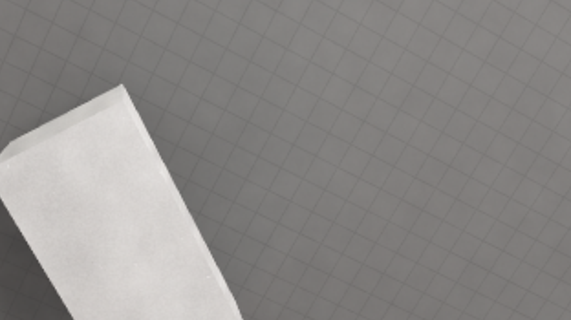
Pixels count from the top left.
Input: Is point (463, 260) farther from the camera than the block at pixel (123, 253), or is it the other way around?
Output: point (463, 260)
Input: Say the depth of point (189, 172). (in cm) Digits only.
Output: 26.5
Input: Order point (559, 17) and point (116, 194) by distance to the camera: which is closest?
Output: point (116, 194)
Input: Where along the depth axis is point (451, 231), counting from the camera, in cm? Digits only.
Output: 29.6
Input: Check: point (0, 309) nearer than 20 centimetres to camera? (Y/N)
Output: N
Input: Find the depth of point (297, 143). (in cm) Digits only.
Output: 27.3
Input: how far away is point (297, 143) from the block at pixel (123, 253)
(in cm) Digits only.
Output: 9.0
